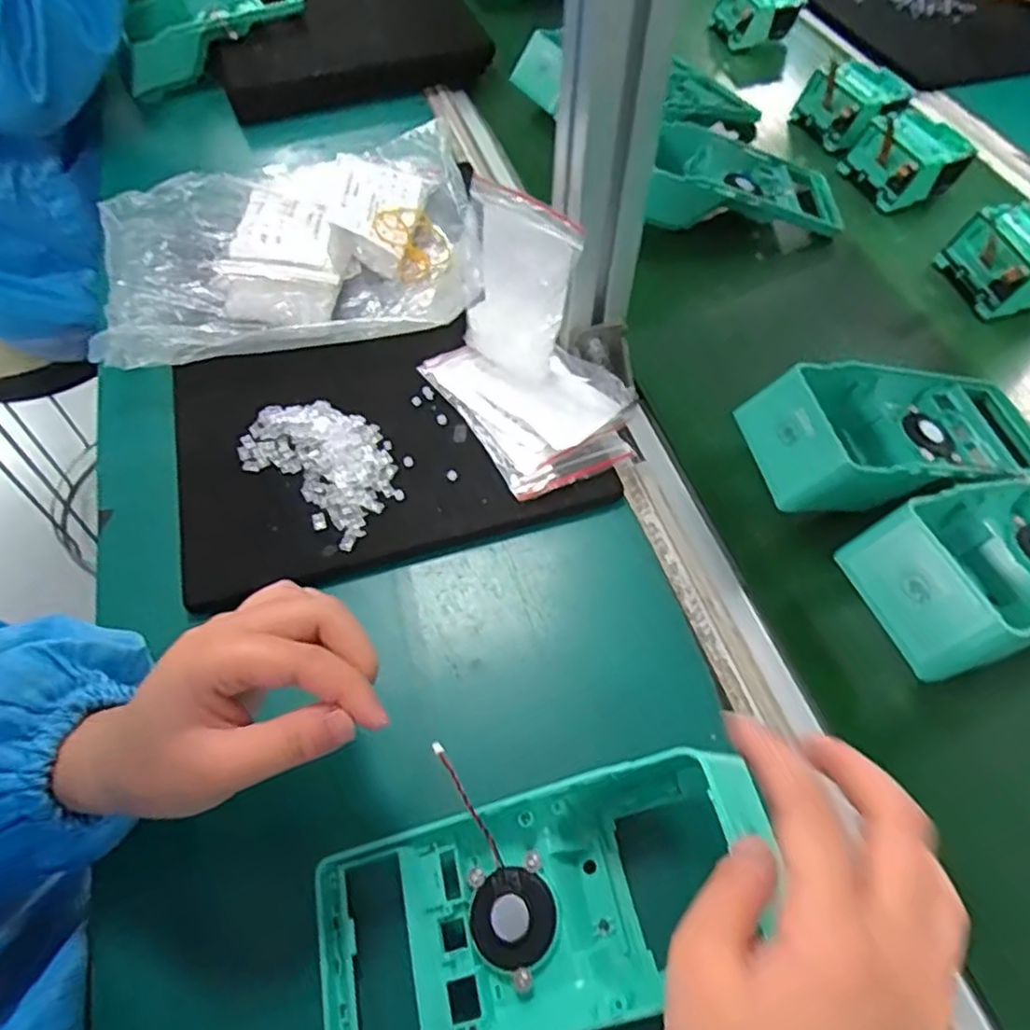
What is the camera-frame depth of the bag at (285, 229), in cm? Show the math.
Edges: (106, 296), (478, 216)
True size across the view ≈ 27.4 cm
Apparent size = sqrt((478 - 106)^2 + (296 - 216)^2) = 381 px
Focal length ≈ 690 px
Distance = focal length * true size / apparent size = 690 * 27.4 / 381 = 49.6 cm
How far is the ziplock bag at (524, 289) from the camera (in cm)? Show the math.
Edges: (524, 193), (524, 378)
True size across the view ≈ 11.1 cm
Apparent size = 378 - 193 = 185 px
Distance = focal length * true size / apparent size = 690 * 11.1 / 185 = 41.4 cm
